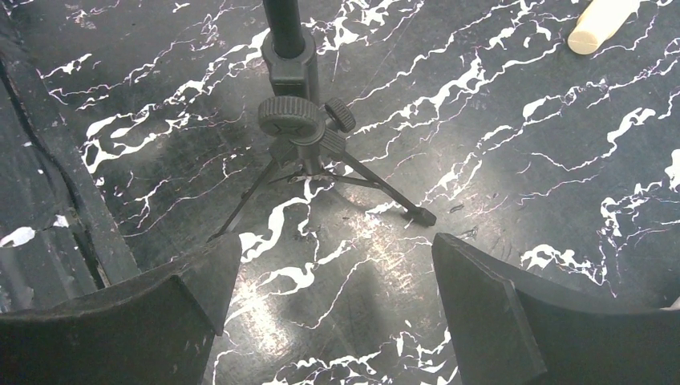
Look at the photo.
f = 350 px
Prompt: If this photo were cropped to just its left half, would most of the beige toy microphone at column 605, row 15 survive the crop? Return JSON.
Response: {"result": "no"}

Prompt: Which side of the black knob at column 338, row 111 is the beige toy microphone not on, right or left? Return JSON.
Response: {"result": "left"}

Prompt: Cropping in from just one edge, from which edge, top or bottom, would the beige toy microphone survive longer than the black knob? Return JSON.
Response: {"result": "bottom"}

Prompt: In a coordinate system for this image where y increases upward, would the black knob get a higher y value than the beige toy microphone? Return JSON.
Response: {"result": "no"}

